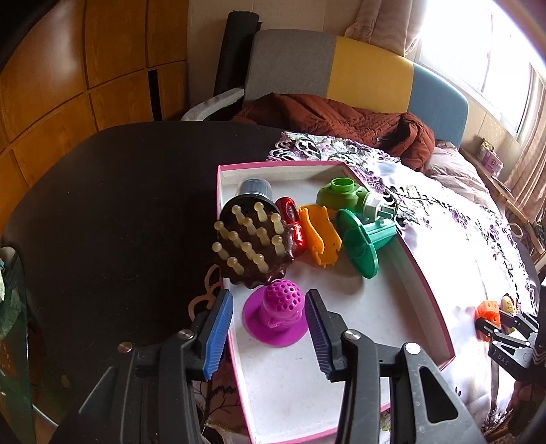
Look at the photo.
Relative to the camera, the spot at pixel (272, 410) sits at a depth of 11.8 centimeters.
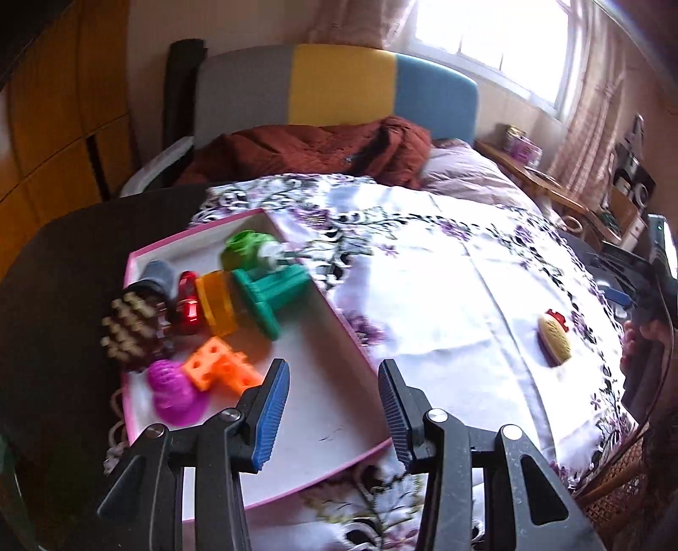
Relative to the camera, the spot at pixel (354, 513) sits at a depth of 13.9 centimeters.
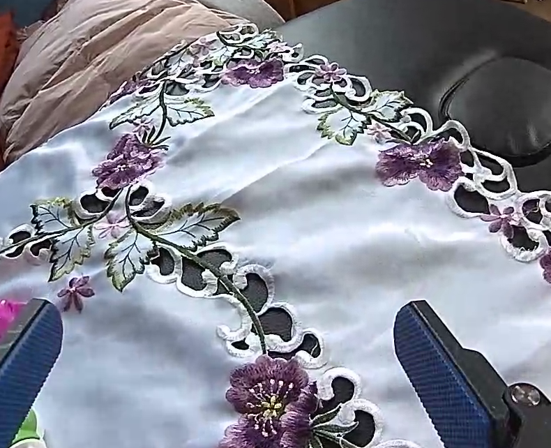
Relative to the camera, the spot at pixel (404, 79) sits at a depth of 35.2 centimeters.
